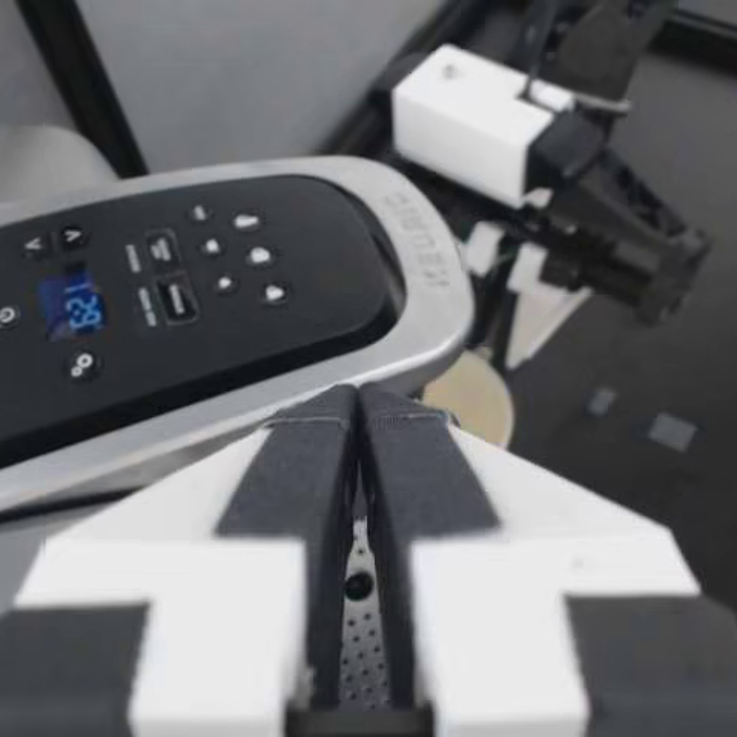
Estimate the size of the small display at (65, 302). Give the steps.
Real size ≈ 1.8 cm
Opposite edges: (41, 307), (102, 296)
Apparent size = √((102 - 41)² + (307 - 296)²) = 62 px
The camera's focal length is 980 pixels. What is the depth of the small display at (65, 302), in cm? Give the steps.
Depth = focal length × real size / apparent size = 980 × 1.8 / 62 = 28.5 cm
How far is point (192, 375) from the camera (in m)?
0.279
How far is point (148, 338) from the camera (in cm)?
28.6
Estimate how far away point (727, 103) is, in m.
0.692
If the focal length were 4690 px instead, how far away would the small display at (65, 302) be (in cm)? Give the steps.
Depth = focal length × real size / apparent size = 4690 × 1.8 / 62 = 136.2 cm
